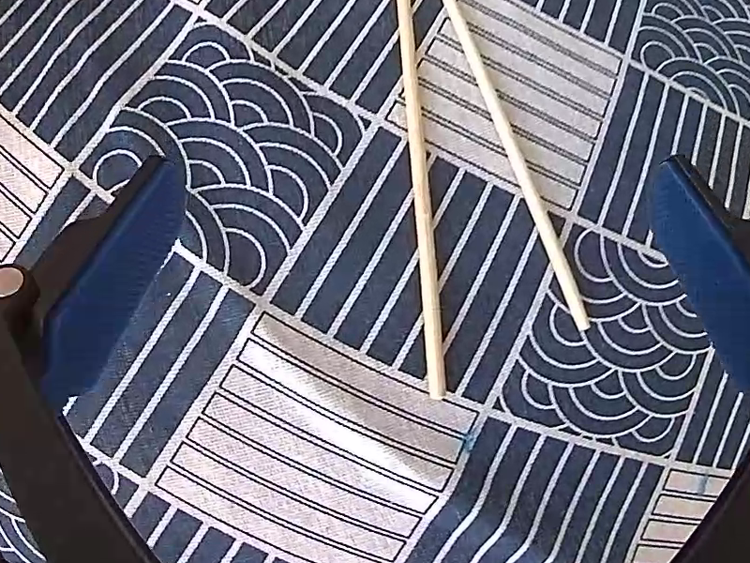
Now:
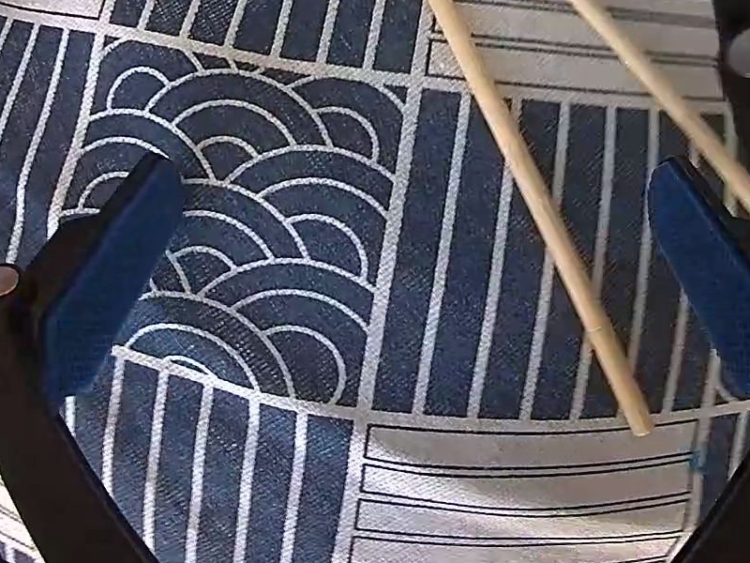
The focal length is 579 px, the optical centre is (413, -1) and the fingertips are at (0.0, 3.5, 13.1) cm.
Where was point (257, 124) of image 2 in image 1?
[274, 105]
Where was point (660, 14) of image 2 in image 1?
[548, 143]
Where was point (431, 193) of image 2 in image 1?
[361, 186]
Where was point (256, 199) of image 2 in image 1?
[254, 146]
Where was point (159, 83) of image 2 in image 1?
[222, 57]
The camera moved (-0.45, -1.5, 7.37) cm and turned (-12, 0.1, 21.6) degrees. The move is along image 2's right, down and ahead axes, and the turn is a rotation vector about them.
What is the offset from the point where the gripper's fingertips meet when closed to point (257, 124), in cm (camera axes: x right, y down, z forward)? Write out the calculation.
In image 1: (274, 105)
Lens distortion: small
Without the rotation = (274, 105) rotated by (12, -0.1, -21.6) degrees = (302, 28)
Shift in y = 28 - 124 = -96 px
Pixels from centre = 28 - (-1) = 29 px
Depth = (focal length × move down - pixels from centre × move ahead) / shift = (579 × (-1.5) - 29 × 7.37) / (-96) = (-868.5 - 213.73) / (-96) = -1082.23 / (-96) = 11.3 cm
Right of the camera = (x - centre x) × depth / focal length = (257 - 413) × 11.3 / 579 = -3.0 cm
Down from the camera = (y - centre y) × depth / focal length = (124 - (-1)) × 11.3 / 579 = 2.4 cm
From the fingertips = (right, down, depth) - fingertips = (-3.0, 2.4, 11.3) - (0.0, 3.5, 13.1) = (-3.0, -1.1, -1.8) cm
Is that point where the fingertips would close? maybe
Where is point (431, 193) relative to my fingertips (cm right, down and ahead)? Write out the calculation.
In image 1: (361, 186)
Lens distortion: small
Without the rotation = (361, 186) rotated by (12, -0.1, -21.6) degrees = (410, 67)
Shift in y = 67 - 193 = -126 px
Pixels from centre = 67 - (-1) = 68 px
Depth = (focal length × move down - pixels from centre × move ahead) / shift = (579 × (-1.5) - 68 × 7.37) / (-126) = (-868.5 - 501.16) / (-126) = -1369.66 / (-126) = 10.9 cm
Right of the camera ≈ 0.4 cm
Down from the camera ≈ 3.8 cm
From the fingertips = (right, down, depth) - fingertips = (0.4, 3.8, 10.9) - (0.0, 3.5, 13.1) = (0.4, 0.3, -2.2) cm
Is that point where the fingertips would close? yes
